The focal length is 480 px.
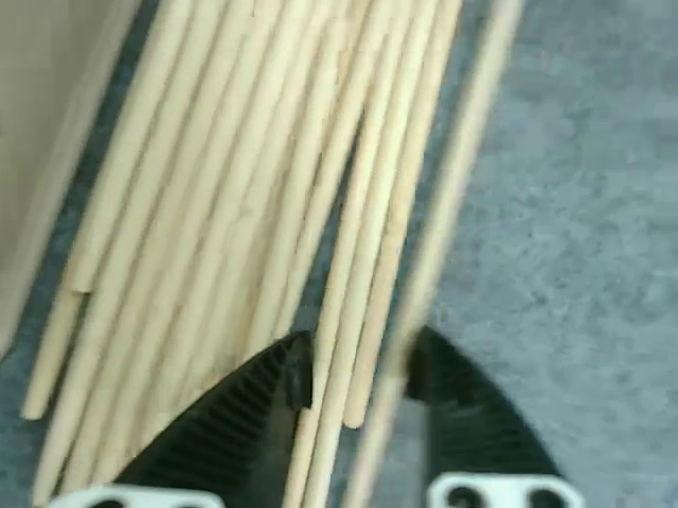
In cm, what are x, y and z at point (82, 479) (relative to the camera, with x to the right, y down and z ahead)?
(-6.9, 5.8, 12.3)

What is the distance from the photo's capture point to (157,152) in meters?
0.121

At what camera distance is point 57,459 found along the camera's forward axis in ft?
0.397

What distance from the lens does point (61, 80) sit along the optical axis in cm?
10.8

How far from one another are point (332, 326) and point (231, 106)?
0.063 m

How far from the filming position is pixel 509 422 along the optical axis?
9.2cm

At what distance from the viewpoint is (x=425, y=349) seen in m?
0.115

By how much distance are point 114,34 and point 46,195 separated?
1.70 inches

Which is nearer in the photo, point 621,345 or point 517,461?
point 517,461

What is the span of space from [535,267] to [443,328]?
31 millimetres

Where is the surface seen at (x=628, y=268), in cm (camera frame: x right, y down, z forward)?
(7.8, 0.4, 13.5)

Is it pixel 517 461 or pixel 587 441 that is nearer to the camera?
pixel 517 461

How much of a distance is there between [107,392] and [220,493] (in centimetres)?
6.1

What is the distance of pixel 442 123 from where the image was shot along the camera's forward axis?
12.9 centimetres

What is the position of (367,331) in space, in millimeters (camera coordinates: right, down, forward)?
(4, 21, 128)

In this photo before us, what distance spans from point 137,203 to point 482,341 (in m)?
0.098

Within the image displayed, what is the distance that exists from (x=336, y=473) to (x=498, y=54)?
0.399 ft

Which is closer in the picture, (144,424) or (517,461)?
(517,461)

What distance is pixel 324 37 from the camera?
12.4 centimetres

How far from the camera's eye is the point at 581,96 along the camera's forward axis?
132 millimetres

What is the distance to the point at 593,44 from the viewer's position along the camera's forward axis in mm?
131
